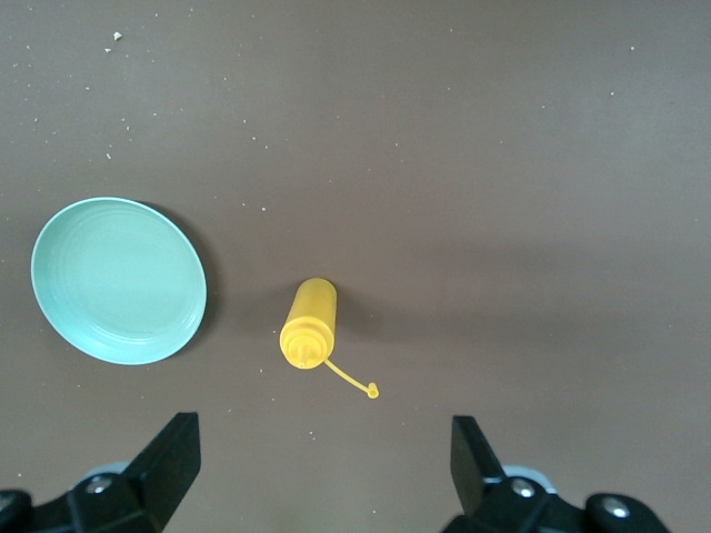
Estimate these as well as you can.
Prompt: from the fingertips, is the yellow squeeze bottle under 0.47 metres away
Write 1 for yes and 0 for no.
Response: 1

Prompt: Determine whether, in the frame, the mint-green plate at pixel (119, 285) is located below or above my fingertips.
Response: above

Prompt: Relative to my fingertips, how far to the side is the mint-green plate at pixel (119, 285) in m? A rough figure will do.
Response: left by 0.27

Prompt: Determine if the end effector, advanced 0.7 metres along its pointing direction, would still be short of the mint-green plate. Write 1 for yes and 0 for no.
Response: 0

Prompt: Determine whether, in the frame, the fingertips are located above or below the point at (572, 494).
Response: above

